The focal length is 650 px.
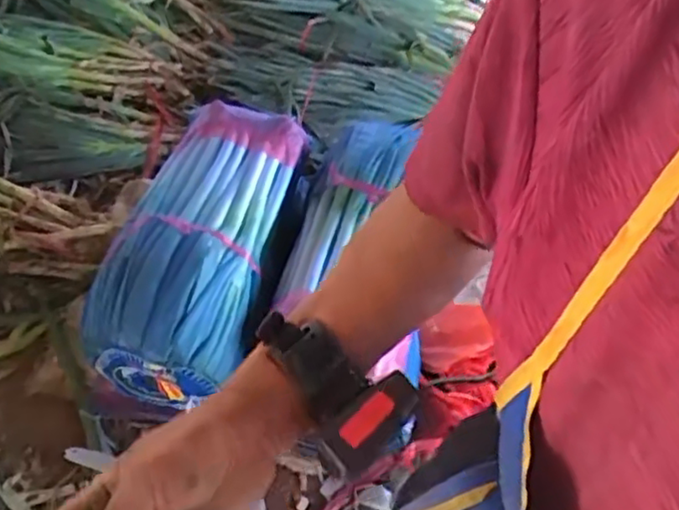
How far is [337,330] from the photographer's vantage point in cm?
40.8

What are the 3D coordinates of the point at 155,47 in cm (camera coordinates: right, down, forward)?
(-57.7, -65.1, 195.9)

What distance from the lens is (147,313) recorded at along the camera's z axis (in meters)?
1.03

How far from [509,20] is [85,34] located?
6.514 ft

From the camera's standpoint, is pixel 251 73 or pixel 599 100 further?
pixel 251 73

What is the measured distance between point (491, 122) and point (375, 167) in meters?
1.03

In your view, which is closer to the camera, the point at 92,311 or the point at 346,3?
the point at 92,311

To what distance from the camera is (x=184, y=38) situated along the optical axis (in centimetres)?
205.2

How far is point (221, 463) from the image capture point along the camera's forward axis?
0.36 meters

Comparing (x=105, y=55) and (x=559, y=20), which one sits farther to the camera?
(x=105, y=55)

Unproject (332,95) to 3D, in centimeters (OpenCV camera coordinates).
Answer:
(-2.1, -46.0, 183.5)

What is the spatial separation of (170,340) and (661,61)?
90.9 cm

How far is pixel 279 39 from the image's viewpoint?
196.9 cm

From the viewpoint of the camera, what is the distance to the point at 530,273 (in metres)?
0.27

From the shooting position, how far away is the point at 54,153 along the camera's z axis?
167.1 cm

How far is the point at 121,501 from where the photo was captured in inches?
13.26

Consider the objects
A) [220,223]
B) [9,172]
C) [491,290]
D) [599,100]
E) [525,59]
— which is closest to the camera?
[599,100]

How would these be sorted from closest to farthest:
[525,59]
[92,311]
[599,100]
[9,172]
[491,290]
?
[599,100], [525,59], [491,290], [92,311], [9,172]

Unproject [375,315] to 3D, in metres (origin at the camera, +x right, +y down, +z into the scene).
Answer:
(0.023, 0.038, 0.416)

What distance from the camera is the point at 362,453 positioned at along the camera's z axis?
14.95 inches

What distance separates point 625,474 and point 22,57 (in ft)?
6.49

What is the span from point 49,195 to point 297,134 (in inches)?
25.71

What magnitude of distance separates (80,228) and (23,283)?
19.2 cm
